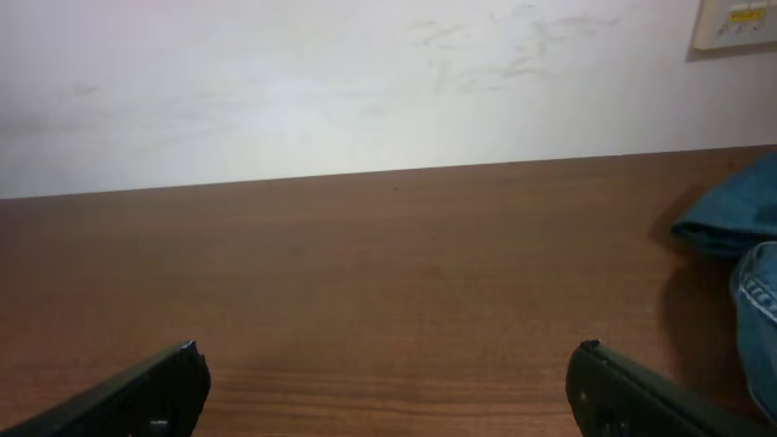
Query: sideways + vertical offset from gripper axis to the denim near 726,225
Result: 28.5 centimetres right / 7.1 centimetres down
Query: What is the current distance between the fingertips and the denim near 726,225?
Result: about 37.0 centimetres
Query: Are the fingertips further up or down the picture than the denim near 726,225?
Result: down
